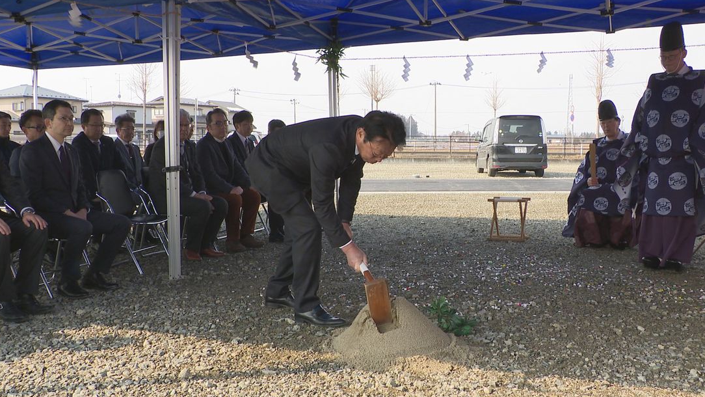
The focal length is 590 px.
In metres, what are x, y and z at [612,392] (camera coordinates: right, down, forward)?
(1.20, 0.90, 2.69)

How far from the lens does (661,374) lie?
9.50ft

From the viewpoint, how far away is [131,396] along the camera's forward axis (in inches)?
107

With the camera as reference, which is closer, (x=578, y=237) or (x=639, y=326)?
(x=639, y=326)

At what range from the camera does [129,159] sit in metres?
6.24

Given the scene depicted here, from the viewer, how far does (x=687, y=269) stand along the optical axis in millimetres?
5050

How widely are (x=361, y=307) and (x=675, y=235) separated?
2784mm

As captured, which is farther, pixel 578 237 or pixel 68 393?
pixel 578 237

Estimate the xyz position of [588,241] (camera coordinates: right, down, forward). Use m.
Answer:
(2.45, 0.45, 6.08)

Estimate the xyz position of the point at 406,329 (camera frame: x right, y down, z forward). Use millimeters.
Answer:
(293, 714, 3195)

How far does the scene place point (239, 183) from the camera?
20.9 feet

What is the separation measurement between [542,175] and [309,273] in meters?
14.5

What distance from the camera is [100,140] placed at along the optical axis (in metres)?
5.95

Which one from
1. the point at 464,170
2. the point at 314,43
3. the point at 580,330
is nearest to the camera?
the point at 580,330

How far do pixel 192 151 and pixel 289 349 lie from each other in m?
3.15

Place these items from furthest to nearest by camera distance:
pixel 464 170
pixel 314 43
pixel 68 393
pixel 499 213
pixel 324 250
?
pixel 464 170
pixel 499 213
pixel 314 43
pixel 324 250
pixel 68 393

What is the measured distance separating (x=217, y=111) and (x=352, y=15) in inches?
76.8

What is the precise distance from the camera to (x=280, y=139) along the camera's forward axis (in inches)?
142

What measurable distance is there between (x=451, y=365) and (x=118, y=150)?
14.4ft

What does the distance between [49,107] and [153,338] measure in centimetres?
192

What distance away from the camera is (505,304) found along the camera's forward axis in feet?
13.4

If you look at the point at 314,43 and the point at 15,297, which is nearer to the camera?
the point at 15,297

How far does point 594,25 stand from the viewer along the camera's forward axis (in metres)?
6.52
